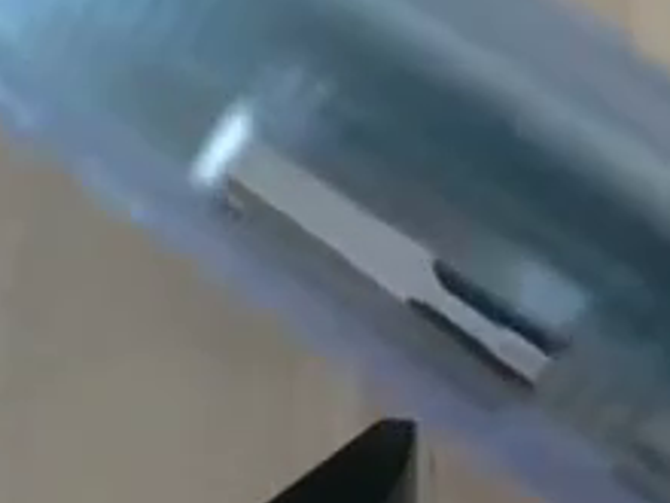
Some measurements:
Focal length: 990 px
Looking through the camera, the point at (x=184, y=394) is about 14.8 centimeters away.
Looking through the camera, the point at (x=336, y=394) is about 14.9 centimeters away.
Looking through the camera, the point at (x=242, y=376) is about 15.0 centimeters away.
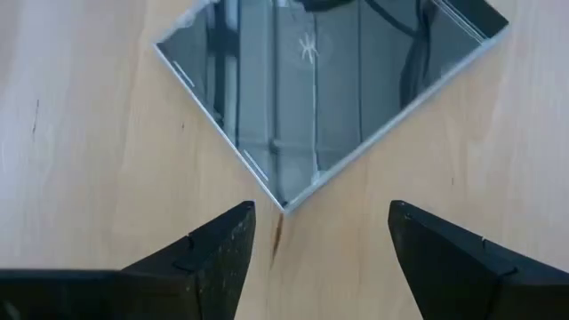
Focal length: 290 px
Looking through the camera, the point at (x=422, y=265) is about 7.9 centimeters away.
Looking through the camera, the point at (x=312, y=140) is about 15.6 centimeters away.
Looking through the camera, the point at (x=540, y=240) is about 13.7 centimeters away.
